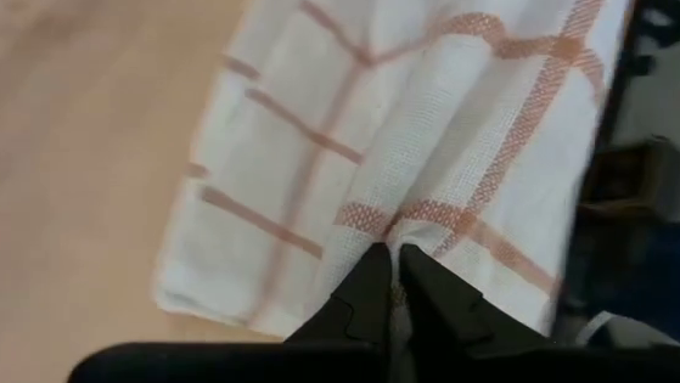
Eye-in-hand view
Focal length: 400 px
The depth of the spot at pixel (x=234, y=227) is 20.1 cm.
The spot at pixel (x=218, y=44) sits 21.8 cm from the camera.
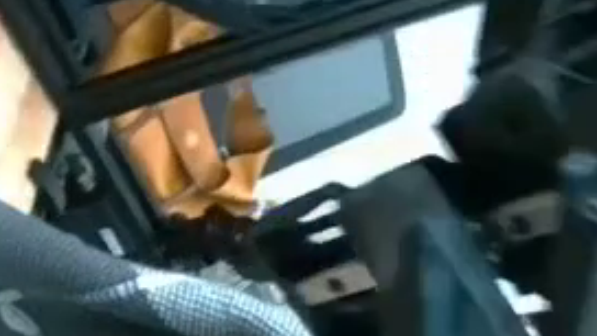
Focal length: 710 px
The depth of the spot at pixel (x=271, y=154) is 131.8 cm.
The spot at pixel (x=115, y=168) sits 73.9 cm from the camera.
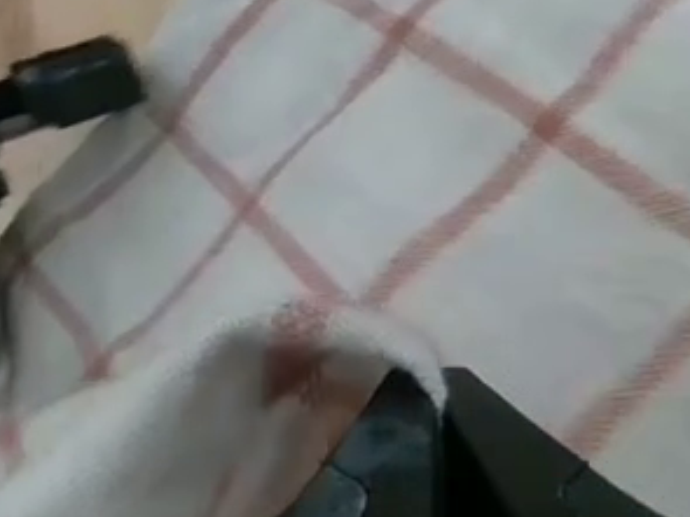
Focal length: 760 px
The depth of the spot at pixel (x=157, y=139) is 24.8 cm.
The spot at pixel (x=298, y=143) sits 21.7 cm from the camera.
